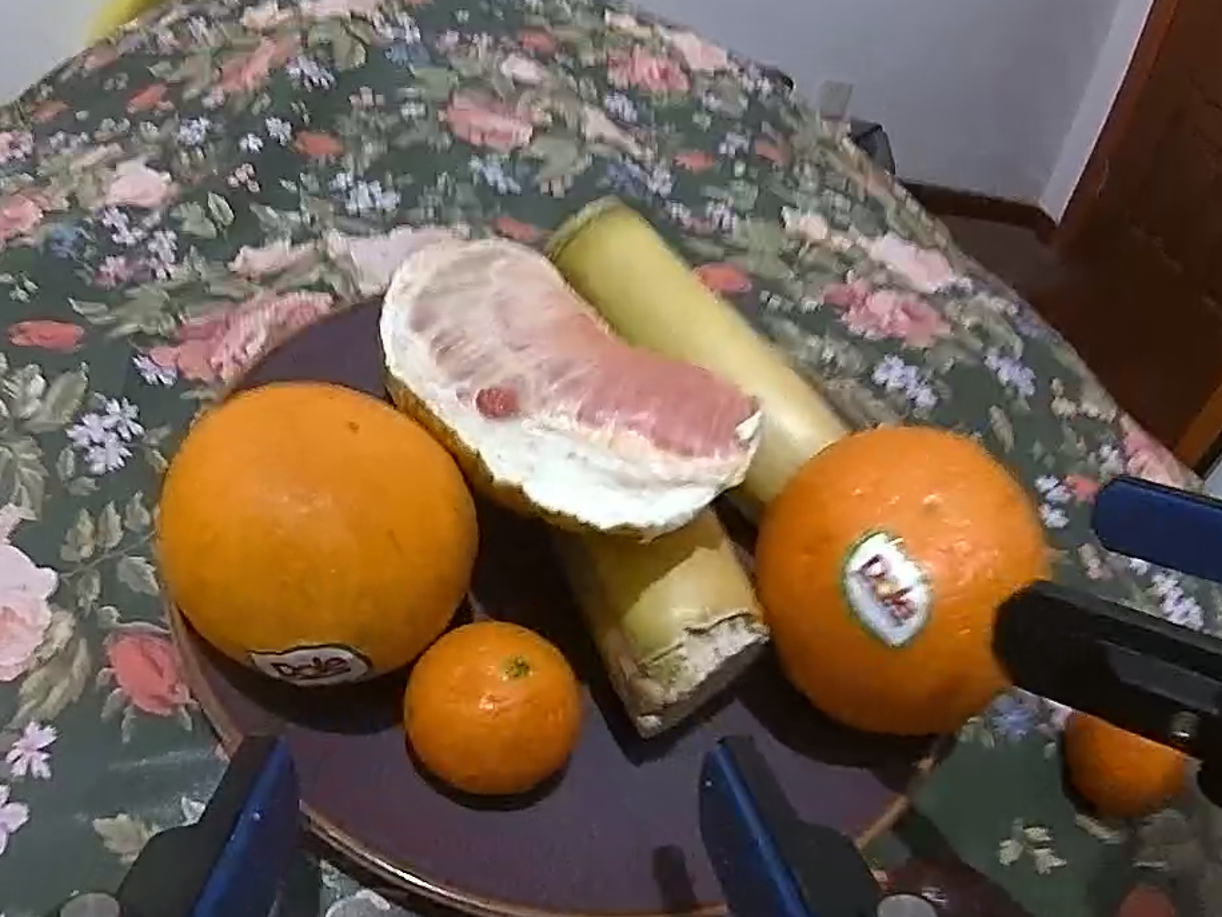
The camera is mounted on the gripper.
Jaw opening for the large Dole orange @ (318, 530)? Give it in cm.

Roughly 6 centimeters.

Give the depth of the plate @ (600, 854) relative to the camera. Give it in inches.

Looks like 6 inches.

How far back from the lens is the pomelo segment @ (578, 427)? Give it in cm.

Its depth is about 16 centimeters.

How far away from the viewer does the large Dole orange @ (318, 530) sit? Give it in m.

The large Dole orange @ (318, 530) sits about 0.14 meters away.

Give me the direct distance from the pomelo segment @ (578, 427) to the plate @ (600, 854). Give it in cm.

Best guess: 8 centimeters.

